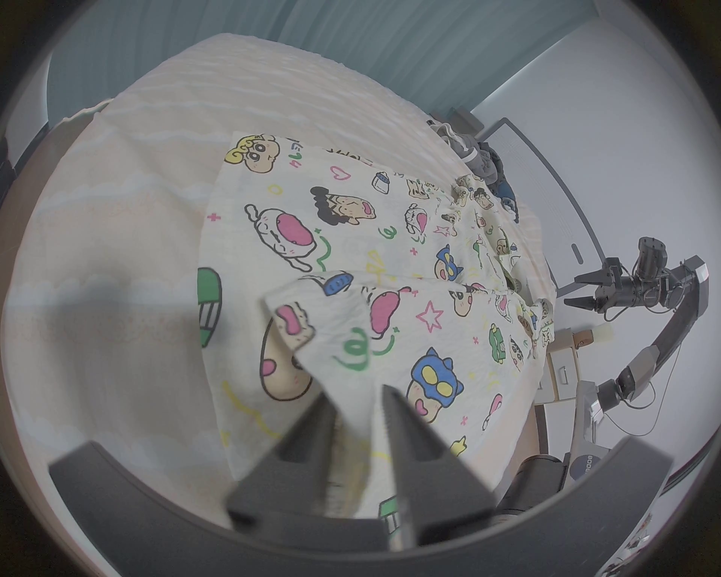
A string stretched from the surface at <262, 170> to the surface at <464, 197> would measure 0.353 m.
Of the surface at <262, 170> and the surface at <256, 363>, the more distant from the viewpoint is the surface at <262, 170>.
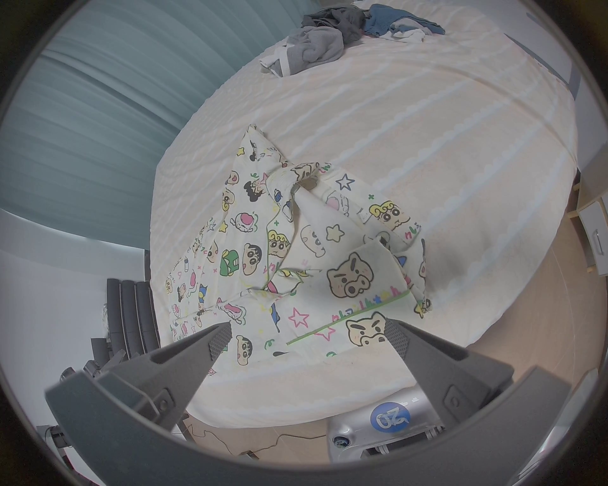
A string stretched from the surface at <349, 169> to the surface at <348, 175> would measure 0.018 m.
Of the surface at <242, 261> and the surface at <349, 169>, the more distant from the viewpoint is the surface at <242, 261>.
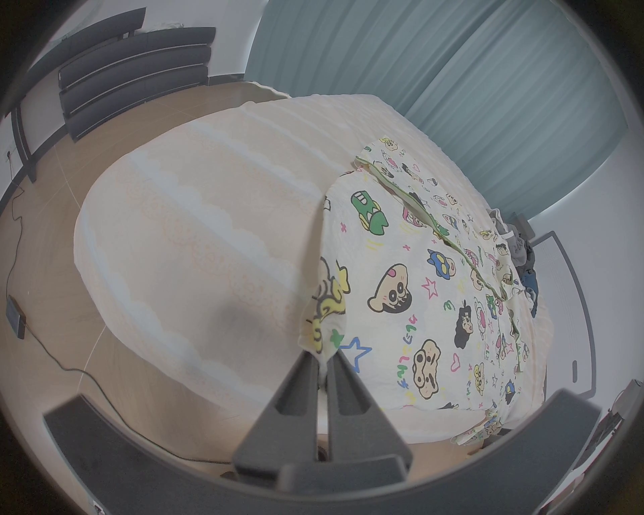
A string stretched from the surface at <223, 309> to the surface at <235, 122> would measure 0.211 m.
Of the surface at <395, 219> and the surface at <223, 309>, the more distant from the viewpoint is the surface at <395, 219>.
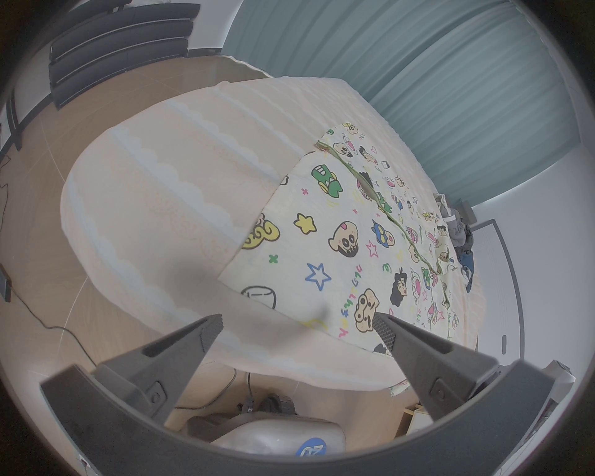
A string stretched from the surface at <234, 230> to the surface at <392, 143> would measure 0.835 m.
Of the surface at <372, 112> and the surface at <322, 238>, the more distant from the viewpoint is the surface at <372, 112>.
